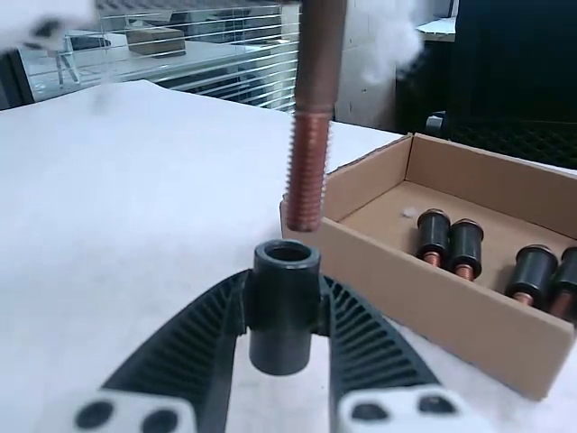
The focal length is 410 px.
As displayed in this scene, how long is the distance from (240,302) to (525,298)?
0.172 m

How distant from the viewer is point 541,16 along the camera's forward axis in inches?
23.85

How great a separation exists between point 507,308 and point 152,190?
0.308 m

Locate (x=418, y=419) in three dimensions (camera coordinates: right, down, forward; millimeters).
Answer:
(22, 37, 74)

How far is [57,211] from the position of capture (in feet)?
1.136

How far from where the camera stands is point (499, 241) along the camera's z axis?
28.6 cm

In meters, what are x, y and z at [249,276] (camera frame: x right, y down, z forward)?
(-0.015, 0.018, 0.125)

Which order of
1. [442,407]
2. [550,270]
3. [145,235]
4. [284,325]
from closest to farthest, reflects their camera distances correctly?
[442,407], [284,325], [550,270], [145,235]

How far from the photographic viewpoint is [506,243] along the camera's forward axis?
11.20 inches

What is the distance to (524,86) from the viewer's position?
664mm

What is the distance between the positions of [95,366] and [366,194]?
22.0 cm

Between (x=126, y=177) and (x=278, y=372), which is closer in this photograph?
(x=278, y=372)

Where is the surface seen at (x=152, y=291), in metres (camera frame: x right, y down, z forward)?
(-0.090, 0.047, 0.253)

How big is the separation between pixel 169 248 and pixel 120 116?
0.363 m

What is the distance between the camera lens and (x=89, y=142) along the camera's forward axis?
0.490 meters

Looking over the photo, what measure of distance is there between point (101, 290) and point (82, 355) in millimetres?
54

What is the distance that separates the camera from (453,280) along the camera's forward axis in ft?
0.607

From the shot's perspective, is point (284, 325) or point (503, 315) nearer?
point (284, 325)

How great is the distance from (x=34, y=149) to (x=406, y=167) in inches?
16.57

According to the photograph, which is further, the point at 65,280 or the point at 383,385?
the point at 65,280

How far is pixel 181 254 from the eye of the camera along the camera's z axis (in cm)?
28.7

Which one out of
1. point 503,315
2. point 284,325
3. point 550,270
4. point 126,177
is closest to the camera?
point 284,325

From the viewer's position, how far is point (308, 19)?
9.2cm
